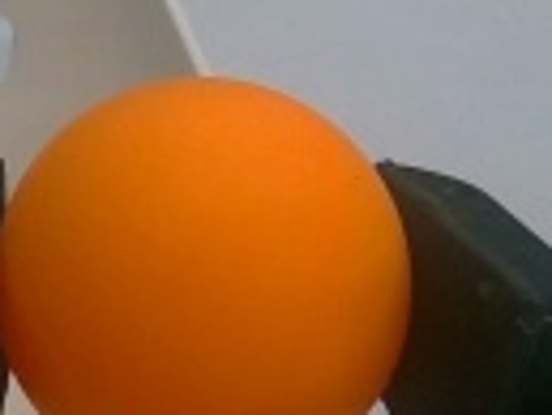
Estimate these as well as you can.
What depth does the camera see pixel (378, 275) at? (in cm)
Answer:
7.8 cm
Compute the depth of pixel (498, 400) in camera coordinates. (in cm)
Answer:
7.7 cm
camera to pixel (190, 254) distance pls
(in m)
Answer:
0.069 m
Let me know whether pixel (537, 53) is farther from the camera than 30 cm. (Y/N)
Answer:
Y
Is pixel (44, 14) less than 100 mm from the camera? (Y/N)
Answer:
N
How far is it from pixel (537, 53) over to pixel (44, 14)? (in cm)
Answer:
22.7 cm
